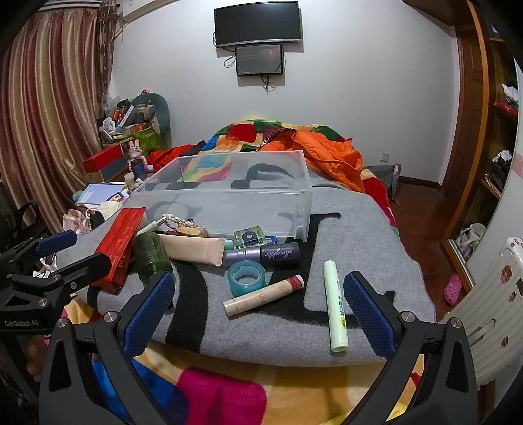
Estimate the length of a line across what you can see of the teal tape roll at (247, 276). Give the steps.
True size ≈ 3.9 cm
Opposite edges: (229, 282), (265, 269)
Size in the image = √((265 - 229)² + (282 - 269)²) = 38 px
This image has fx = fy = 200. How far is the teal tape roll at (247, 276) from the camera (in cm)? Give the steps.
Depth = focal length · true size / size in the image = 200 · 3.9 / 38 = 20.5 cm
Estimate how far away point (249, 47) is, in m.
1.249
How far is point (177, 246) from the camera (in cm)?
23.5
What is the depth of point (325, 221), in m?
0.294
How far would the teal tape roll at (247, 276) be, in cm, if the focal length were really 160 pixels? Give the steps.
Depth = focal length · true size / size in the image = 160 · 3.9 / 38 = 16.4 cm
